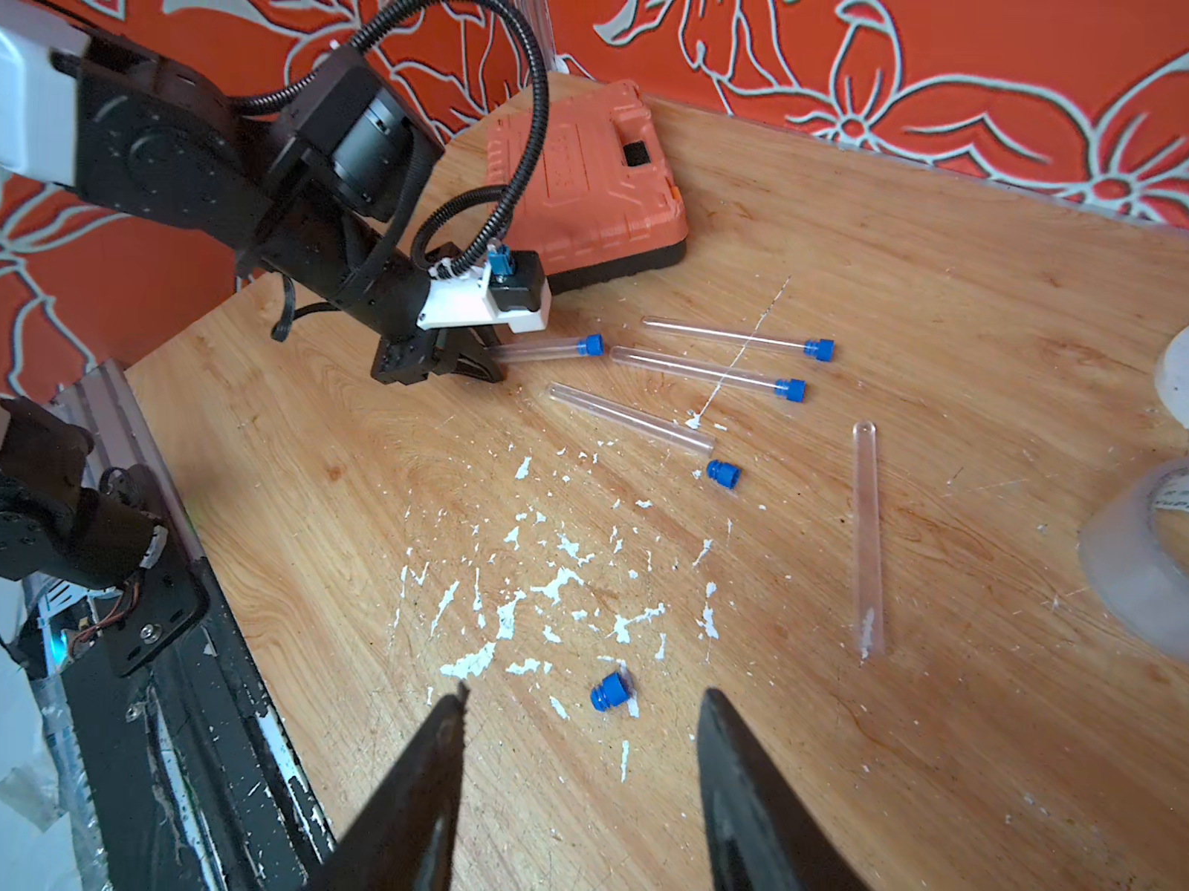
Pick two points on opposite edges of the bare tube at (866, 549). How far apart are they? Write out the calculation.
Physical size ~ 15.2 cm
Opposite edges: (862, 420), (870, 654)
Apparent size = sqrt((870 - 862)**2 + (654 - 420)**2) = 234 px
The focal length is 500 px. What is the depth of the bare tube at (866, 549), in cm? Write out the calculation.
Depth = focal length * physical size / apparent size = 500 * 15.2 / 234 = 32.5 cm
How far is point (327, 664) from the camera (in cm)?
35.0
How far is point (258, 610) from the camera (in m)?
0.383
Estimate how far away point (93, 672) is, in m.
0.380
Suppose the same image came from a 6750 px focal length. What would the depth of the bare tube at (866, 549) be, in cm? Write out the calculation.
Depth = focal length * physical size / apparent size = 6750 * 15.2 / 234 = 438.5 cm
